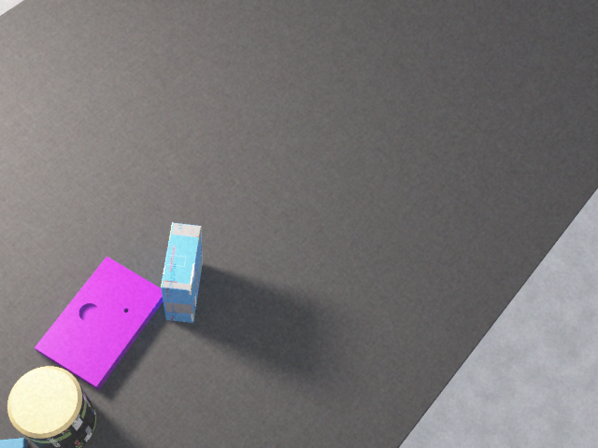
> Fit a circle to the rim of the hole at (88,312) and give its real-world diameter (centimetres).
2.4 cm.
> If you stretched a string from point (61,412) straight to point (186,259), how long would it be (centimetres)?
20.9 cm.
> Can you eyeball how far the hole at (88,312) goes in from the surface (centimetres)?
0.6 cm.
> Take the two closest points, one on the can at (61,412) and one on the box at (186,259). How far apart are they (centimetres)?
13.0 cm.
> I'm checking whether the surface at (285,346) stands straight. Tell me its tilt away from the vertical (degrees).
90 degrees.
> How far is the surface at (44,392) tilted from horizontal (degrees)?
0 degrees.
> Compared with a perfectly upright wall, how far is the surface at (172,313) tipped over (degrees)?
0 degrees.
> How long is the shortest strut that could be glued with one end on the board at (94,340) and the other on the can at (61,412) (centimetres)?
1.3 cm.
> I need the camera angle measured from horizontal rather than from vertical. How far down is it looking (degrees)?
63 degrees.
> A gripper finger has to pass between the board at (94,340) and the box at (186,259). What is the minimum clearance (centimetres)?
0.5 cm.
